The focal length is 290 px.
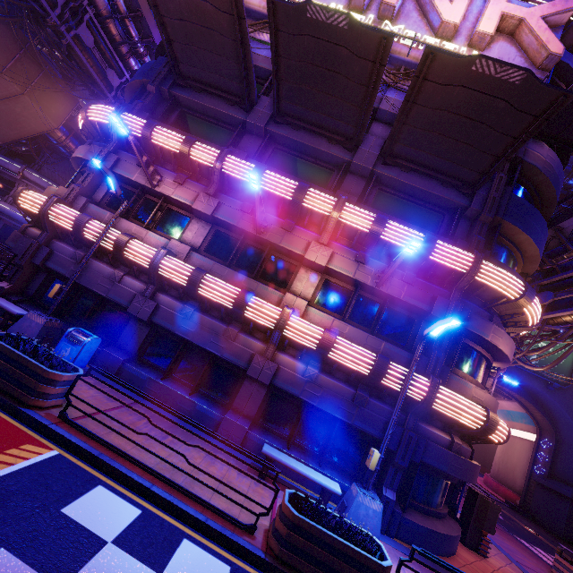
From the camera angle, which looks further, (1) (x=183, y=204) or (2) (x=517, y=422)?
(2) (x=517, y=422)

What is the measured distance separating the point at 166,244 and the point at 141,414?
691cm

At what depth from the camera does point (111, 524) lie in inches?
180

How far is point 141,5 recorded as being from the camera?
59.0 ft

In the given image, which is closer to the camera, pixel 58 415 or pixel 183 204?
pixel 58 415

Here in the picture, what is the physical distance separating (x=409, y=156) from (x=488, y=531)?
14842 mm

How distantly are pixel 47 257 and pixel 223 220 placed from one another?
7.04 meters

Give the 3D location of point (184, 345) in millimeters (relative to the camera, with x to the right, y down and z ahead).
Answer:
(-3816, 2202, 10758)

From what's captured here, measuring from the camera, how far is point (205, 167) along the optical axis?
11688 mm

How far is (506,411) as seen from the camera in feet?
129

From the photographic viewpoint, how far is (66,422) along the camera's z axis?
6219 millimetres

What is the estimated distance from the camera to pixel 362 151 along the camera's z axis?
12.0 metres

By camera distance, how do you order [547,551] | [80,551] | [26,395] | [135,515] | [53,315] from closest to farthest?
[80,551] < [135,515] < [26,395] < [53,315] < [547,551]

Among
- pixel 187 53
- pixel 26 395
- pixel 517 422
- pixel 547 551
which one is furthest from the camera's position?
pixel 517 422

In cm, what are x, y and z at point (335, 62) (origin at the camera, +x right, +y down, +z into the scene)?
(163, -749, 956)

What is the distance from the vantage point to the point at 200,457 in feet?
25.1

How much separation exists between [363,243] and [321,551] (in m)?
8.99

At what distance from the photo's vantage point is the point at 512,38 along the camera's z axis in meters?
12.1

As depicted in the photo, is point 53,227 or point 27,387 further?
point 53,227

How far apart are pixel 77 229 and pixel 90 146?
4.35 meters

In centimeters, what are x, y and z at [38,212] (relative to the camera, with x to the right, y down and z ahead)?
(-961, -286, 1109)

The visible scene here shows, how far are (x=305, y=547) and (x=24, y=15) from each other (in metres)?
25.9

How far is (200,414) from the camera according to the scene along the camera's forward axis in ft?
31.8
